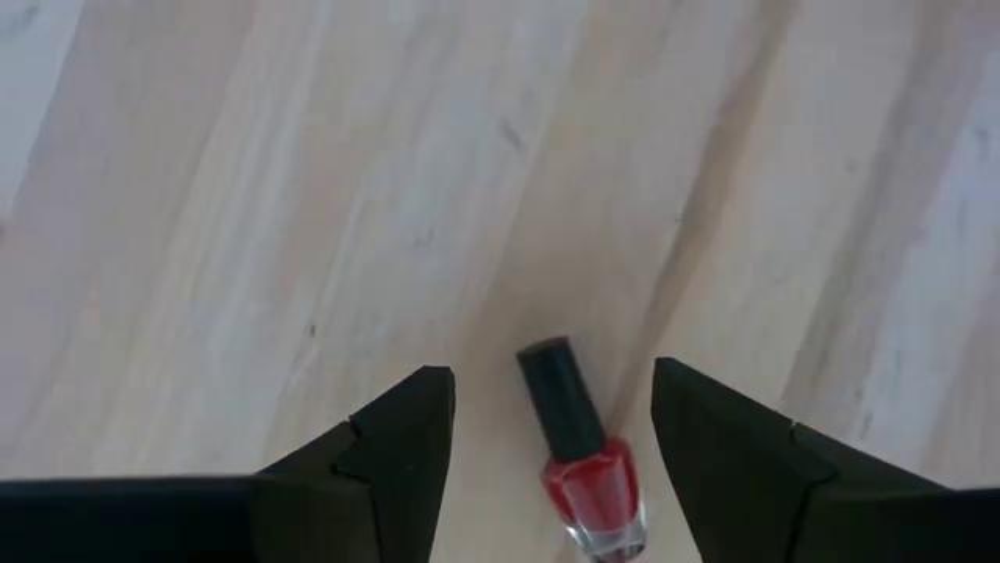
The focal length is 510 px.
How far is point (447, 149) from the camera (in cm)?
15.3
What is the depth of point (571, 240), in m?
0.154
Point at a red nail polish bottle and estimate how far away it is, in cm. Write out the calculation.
Pixel: (588, 476)
Edges: (548, 461), (622, 441)
Size in the image = √((622 − 548)² + (461 − 441)²) = 77 px
Physical size ≈ 2.2 cm
Distance = focal length × physical size / size in the image = 510 × 2.2 / 77 = 14.6 cm
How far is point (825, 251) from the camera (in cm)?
15.5
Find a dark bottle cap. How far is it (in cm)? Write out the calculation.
Pixel: (557, 388)
Edges: (541, 343), (584, 459)
Size in the image = √((584 − 541)² + (459 − 343)²) = 124 px
Physical size ≈ 3.4 cm
Distance = focal length × physical size / size in the image = 510 × 3.4 / 124 = 14.0 cm
